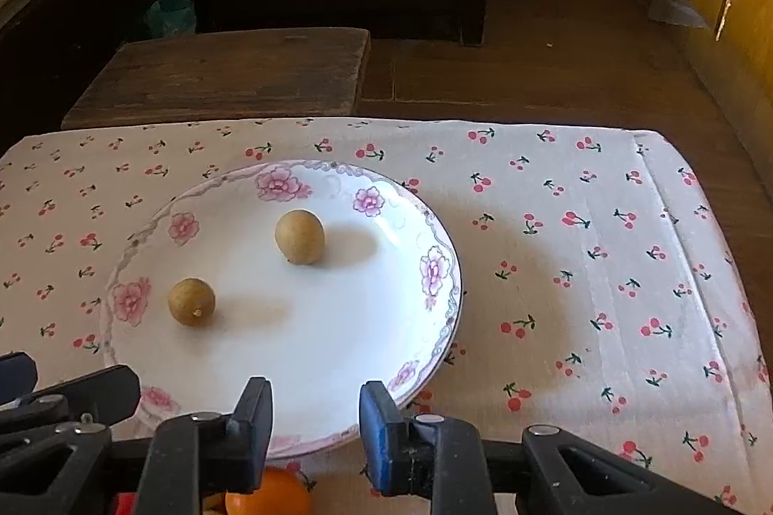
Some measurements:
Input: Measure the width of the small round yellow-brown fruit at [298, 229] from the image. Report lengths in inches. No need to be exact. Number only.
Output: 1
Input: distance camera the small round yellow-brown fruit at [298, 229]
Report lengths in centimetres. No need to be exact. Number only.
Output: 29
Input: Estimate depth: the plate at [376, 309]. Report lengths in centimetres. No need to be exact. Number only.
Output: 28
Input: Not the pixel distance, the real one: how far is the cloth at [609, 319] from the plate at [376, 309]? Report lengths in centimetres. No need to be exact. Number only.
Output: 13
